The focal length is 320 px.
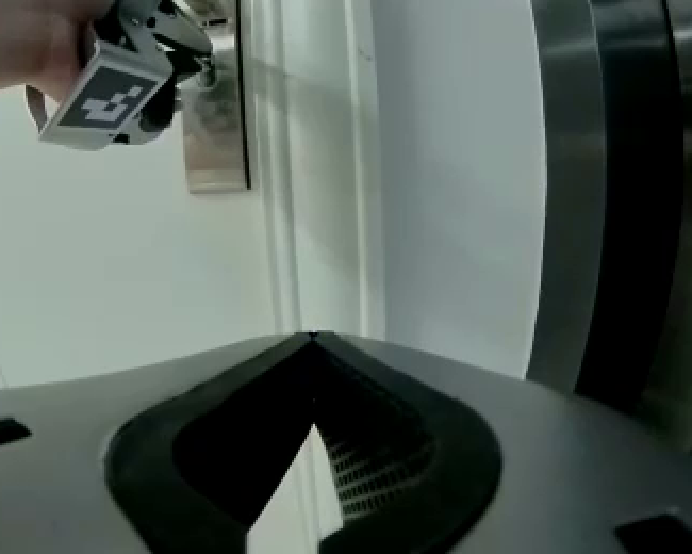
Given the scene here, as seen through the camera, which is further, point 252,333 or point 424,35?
point 252,333

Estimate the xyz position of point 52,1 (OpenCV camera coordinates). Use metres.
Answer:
(-0.151, -0.128, 0.083)

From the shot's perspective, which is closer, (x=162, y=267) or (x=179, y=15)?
(x=179, y=15)

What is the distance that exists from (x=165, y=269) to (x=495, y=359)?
0.390m

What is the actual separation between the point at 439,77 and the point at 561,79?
0.399 ft

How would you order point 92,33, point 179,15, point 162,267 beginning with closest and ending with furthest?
point 92,33 → point 179,15 → point 162,267

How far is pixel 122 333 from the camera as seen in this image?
36.9 cm

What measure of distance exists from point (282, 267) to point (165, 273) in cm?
14.7

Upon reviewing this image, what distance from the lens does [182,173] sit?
0.301 meters

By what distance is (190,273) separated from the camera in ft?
1.125

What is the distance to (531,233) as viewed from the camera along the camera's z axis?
322 mm

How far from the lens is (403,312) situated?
342 millimetres

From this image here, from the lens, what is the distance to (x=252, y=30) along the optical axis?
22.8 cm

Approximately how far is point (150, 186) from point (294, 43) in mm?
219

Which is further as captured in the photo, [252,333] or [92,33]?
[252,333]

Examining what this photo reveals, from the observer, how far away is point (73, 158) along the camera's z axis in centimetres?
28.5

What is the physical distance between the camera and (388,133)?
27.5 centimetres

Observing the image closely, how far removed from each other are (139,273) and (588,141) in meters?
0.486

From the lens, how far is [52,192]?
11.72 inches

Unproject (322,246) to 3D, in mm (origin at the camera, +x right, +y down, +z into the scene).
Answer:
(-21, -28, 294)

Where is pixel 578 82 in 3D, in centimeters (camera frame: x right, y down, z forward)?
(21.8, -15.9, 22.4)

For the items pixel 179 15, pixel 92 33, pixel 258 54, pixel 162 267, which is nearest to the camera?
pixel 92 33

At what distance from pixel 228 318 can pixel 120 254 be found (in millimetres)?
150
